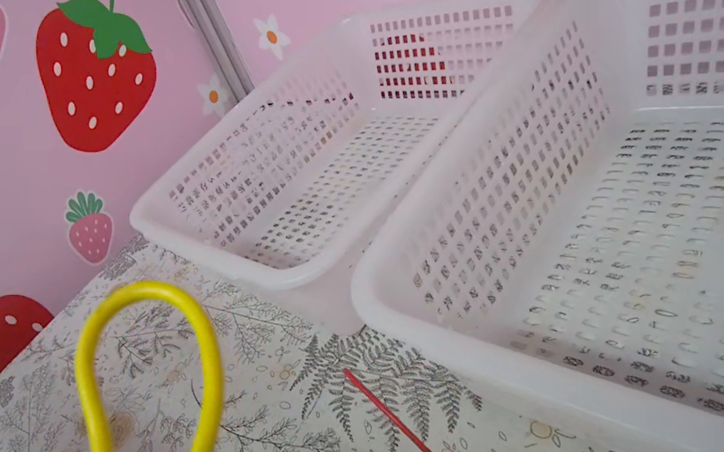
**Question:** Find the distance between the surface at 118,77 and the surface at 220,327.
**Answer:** approximately 417mm

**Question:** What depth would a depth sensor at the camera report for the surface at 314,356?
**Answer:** approximately 407mm

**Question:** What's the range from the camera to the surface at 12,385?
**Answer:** approximately 518mm

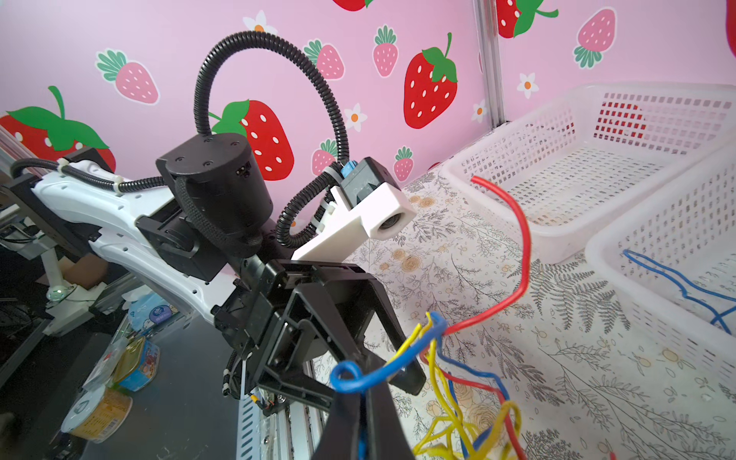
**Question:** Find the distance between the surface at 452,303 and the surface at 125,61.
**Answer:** approximately 708mm

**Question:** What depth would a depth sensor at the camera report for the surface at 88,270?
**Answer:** approximately 961mm

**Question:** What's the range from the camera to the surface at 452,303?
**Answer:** approximately 405mm

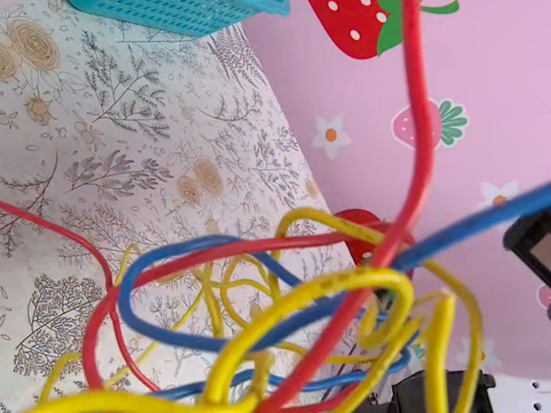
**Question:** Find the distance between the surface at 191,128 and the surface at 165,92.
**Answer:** approximately 40mm

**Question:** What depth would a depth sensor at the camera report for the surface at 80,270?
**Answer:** approximately 309mm

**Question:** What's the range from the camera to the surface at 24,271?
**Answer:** approximately 278mm

